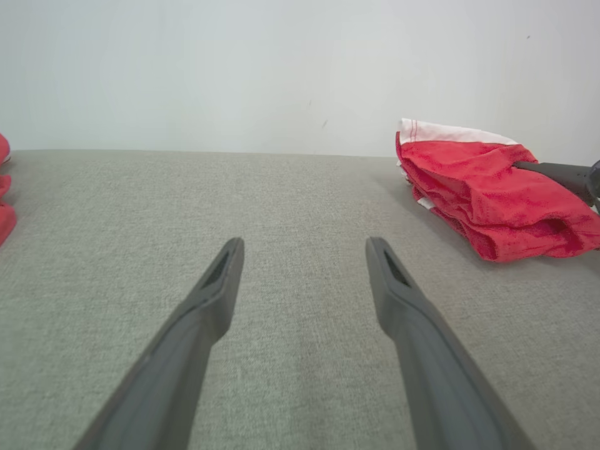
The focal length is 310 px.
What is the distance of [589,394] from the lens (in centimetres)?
16.6

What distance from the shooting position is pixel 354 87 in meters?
0.522

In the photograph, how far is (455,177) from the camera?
0.810 ft

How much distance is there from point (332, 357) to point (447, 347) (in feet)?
0.350

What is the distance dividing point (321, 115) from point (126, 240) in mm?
417

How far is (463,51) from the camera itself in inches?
20.63

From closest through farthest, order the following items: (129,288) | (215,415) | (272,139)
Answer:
1. (215,415)
2. (129,288)
3. (272,139)

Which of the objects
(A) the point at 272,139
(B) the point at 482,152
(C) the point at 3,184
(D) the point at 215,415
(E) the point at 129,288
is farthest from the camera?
(A) the point at 272,139

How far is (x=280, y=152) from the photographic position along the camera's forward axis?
561 millimetres

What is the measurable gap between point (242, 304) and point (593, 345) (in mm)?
226

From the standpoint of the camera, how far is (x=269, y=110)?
0.513m

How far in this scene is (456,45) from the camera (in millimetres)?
516

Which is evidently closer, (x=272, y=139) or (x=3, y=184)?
(x=3, y=184)

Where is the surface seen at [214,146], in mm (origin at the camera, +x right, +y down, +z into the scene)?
(-151, -137, 529)

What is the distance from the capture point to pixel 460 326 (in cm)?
18.7

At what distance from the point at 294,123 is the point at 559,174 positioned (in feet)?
1.271

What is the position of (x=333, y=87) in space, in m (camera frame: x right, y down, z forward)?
(0.056, -0.235, 0.514)

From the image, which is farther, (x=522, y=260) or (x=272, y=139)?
(x=272, y=139)

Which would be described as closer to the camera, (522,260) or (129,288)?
(129,288)

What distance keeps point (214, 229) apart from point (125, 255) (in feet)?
0.200

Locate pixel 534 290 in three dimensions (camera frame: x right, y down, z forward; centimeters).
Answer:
(17.1, 4.8, 22.1)

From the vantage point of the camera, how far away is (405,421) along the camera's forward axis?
0.144m

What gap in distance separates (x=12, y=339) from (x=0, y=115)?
471 mm
